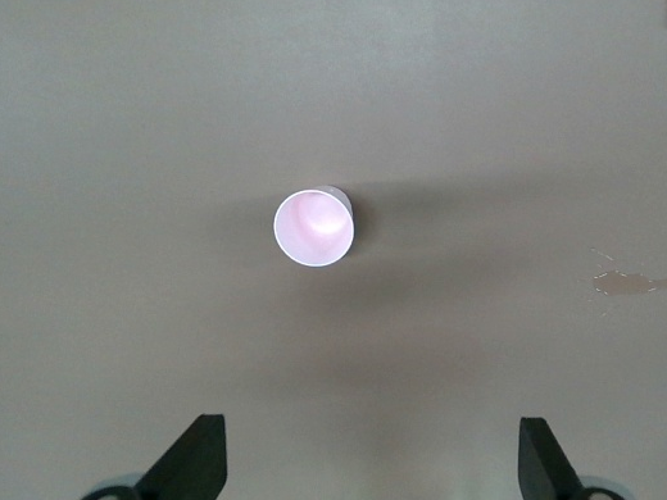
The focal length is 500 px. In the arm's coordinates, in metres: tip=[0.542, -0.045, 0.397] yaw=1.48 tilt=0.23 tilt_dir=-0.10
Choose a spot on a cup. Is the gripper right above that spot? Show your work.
Cup: pixel (313, 221)
Spot straight below the gripper: (396, 184)
Offset right in the picture ≈ -0.090 m
Offset up in the picture ≈ -0.034 m
Picture right, in the arm's axes = (cos(yaw), sin(yaw)) = (cos(1.48), sin(1.48)) = (0.091, 0.996)
Picture up, in the arm's axes = (-sin(yaw), cos(yaw)) = (-0.996, 0.091)
Move = offset right * picture right + offset up * picture up = -0.090 * (0.091, 0.996) + (-0.034) * (-0.996, 0.091) = (0.026, -0.093) m
New position = tip + move = (0.542, -0.045) + (0.026, -0.093) = (0.568, -0.138) m
Distance to move = sqrt(0.026^2 + (-0.093)^2) = 0.097 m
Lined up (within 0.02 m)? 0.097 >= 0.02, so no
